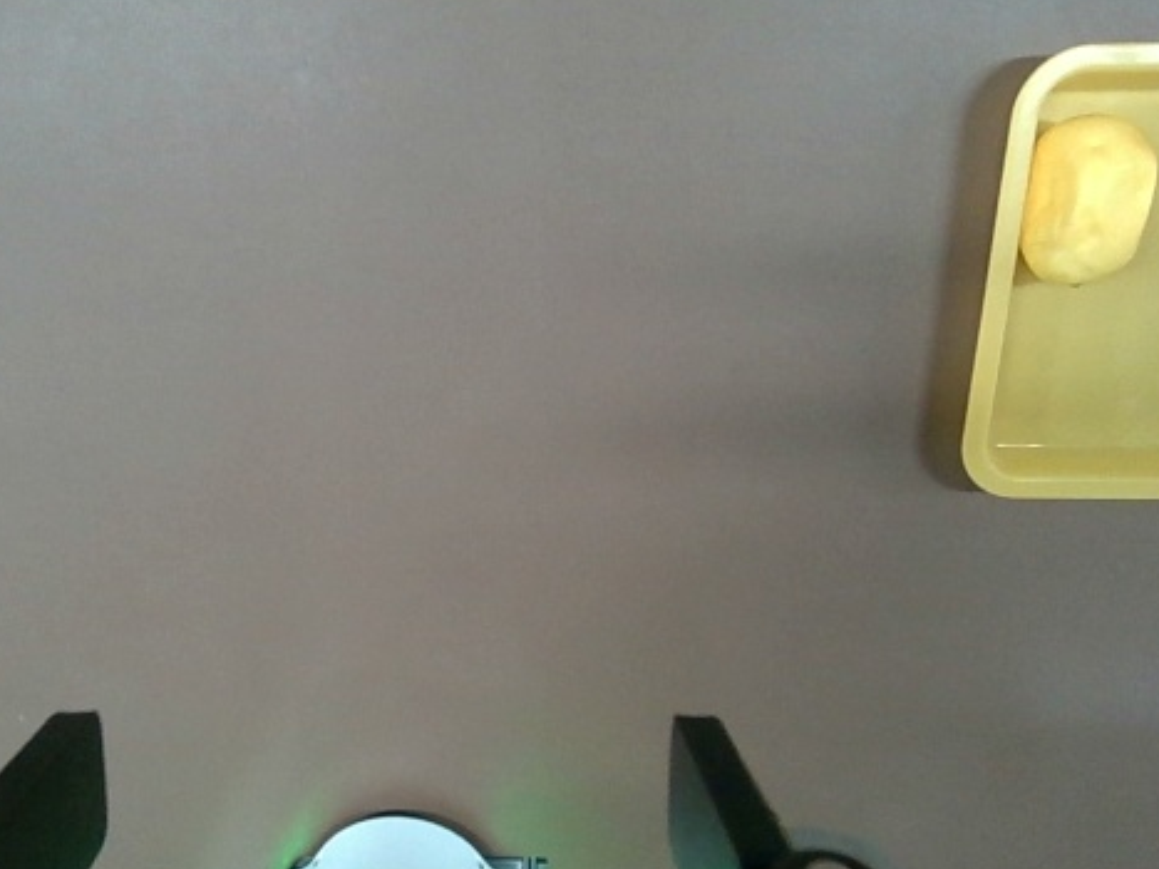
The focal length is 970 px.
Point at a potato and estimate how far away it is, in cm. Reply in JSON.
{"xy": [1088, 194], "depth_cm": 51.8}
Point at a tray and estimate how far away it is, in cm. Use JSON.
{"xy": [1115, 458], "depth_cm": 59.5}
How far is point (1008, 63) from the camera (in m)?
0.538
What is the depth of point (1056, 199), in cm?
52.8
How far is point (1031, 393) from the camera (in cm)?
59.1
